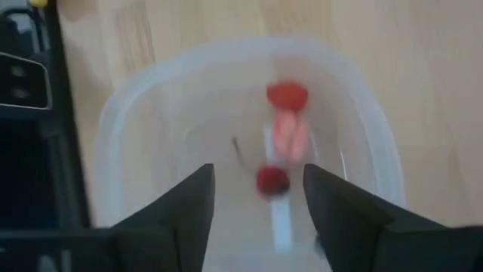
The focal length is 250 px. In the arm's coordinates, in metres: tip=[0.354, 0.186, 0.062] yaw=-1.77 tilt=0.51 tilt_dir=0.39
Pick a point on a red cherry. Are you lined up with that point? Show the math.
Red cherry: at (272, 177)
Where the gripper would land: (278, 168)
Offset right in the picture ≈ -0.004 m
Offset up in the picture ≈ -0.006 m
Picture right, in the arm's axes = (cos(yaw), sin(yaw)) = (cos(-1.77), sin(-1.77)) = (-0.198, -0.980)
Picture up, in the arm's axes = (-sin(yaw), cos(yaw)) = (0.980, -0.198)
Move = offset right · picture right + offset up · picture up = -0.004 · (-0.198, -0.980) + (-0.006) · (0.980, -0.198) = (-0.005, 0.005) m
Goal = tip + move = (0.354, 0.186) + (-0.005, 0.005) = (0.349, 0.191) m
Length of the move = √((-0.005)² + 0.005²) = 0.007 m
Lined up (within 0.02 m)? 0.007 < 0.02, so yes
